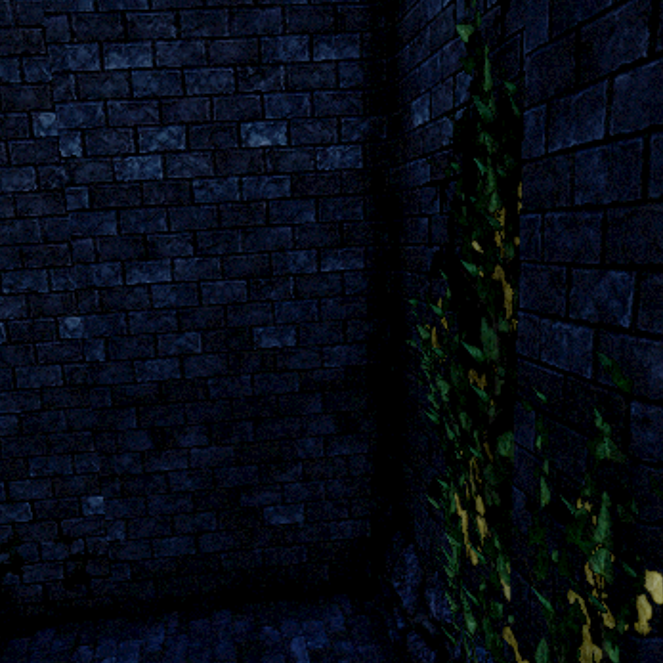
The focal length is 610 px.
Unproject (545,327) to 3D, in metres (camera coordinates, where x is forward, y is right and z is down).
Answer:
(2.38, 0.77, -0.01)

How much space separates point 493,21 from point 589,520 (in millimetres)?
2432

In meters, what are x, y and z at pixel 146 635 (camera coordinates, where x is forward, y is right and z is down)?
(4.77, -1.55, 2.52)

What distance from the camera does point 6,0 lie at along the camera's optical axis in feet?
13.7

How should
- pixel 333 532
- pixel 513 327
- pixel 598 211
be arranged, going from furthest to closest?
pixel 333 532 > pixel 513 327 > pixel 598 211

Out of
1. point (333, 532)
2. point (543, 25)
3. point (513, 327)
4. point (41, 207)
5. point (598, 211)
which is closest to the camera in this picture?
point (598, 211)

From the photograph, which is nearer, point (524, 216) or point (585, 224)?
point (585, 224)

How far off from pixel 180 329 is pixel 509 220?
2.76 m

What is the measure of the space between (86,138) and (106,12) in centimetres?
87

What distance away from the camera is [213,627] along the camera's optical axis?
4.89 m

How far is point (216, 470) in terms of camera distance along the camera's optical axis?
499cm

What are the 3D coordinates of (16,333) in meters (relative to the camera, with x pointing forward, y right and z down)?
(4.48, -2.46, 0.02)

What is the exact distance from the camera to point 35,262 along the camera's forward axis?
4.44m

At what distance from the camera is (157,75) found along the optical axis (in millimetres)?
4458

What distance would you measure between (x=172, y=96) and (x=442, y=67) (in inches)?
75.9

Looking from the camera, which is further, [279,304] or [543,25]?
[279,304]

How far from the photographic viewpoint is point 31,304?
448cm

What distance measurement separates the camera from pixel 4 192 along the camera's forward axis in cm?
433

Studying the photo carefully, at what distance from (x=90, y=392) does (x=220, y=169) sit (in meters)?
2.03

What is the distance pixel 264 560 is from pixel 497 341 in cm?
318

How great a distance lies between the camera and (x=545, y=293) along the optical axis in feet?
7.76

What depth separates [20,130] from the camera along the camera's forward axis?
4.29m

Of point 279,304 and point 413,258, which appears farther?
point 279,304
